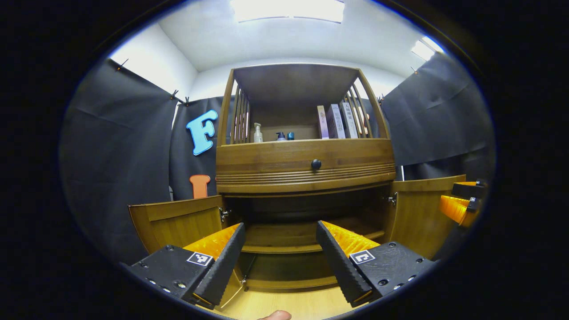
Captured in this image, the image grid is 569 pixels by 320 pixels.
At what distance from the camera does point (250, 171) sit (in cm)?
35.2

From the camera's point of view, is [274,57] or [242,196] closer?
[242,196]

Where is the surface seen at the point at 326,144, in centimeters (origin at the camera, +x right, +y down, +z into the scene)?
(11.2, -5.2, 36.4)

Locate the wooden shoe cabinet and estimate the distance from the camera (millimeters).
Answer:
(306, 166), 353 millimeters

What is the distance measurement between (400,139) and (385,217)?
836 mm

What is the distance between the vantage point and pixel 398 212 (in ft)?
0.943

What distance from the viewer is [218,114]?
854 millimetres

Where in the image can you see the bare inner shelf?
[284,235]

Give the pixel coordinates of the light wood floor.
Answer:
[289,302]

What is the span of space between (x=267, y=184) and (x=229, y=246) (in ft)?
0.843

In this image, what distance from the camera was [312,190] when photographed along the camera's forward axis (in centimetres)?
34.5

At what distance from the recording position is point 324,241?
0.111 m

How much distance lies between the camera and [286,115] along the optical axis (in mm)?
776

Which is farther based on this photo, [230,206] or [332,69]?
[332,69]

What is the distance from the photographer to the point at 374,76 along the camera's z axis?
1294 mm

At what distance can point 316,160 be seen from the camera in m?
0.342

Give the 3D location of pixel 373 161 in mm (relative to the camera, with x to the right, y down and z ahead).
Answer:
(254, -1, 350)

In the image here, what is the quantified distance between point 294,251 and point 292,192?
0.610ft

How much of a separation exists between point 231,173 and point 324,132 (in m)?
0.424

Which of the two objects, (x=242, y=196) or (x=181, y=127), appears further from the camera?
(x=181, y=127)
